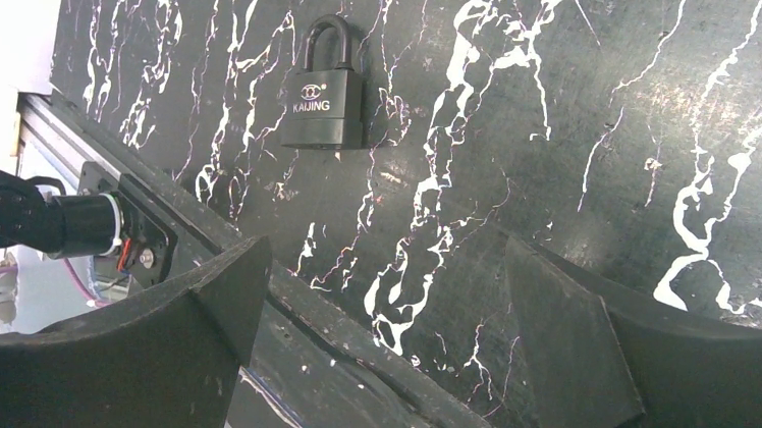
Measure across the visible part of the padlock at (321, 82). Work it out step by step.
True size ≈ 5.0 cm
Edges: (289, 82), (362, 82)
Size in pixels = 362 - 289 = 73 px
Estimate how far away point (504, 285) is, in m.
0.239
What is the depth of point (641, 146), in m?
0.202
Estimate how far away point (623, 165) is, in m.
0.206
